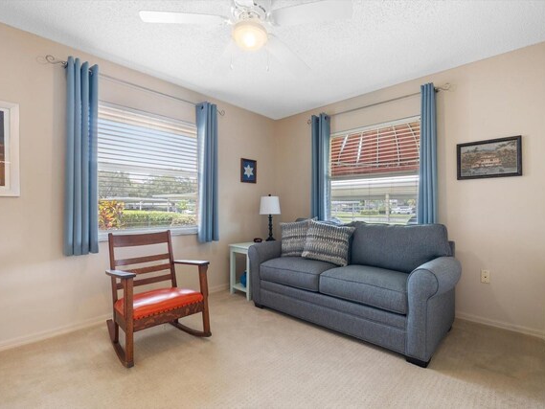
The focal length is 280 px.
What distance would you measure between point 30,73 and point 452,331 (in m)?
4.13

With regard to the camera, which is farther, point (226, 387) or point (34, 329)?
point (34, 329)

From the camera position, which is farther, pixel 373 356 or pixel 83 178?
pixel 83 178

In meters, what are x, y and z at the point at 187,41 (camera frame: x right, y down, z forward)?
(-0.72, -1.38, 2.41)

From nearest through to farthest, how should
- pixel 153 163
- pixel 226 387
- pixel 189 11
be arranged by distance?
pixel 226 387 → pixel 189 11 → pixel 153 163

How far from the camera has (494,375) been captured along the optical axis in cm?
176

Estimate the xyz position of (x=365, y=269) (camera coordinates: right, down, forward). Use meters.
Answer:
(0.83, 0.58, 2.47)

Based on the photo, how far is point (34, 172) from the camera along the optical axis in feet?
7.69

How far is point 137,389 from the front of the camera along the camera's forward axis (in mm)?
1712

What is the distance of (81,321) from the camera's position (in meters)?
2.58

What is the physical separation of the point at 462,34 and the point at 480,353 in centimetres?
247

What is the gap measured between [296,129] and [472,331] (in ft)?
10.3

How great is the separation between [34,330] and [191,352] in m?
1.33

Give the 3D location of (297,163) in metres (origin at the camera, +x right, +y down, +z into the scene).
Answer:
(0.37, -0.60, 4.10)

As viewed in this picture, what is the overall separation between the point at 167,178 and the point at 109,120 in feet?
2.57

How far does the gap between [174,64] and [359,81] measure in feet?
6.40

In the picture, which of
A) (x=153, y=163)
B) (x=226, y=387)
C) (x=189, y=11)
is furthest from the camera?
(x=153, y=163)

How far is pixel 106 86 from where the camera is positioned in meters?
2.74

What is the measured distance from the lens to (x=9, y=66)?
225cm

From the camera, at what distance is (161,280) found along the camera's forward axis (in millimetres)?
2541

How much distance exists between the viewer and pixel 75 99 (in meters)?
2.44

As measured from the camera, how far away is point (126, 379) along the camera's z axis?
71.2 inches

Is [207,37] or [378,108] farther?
[378,108]
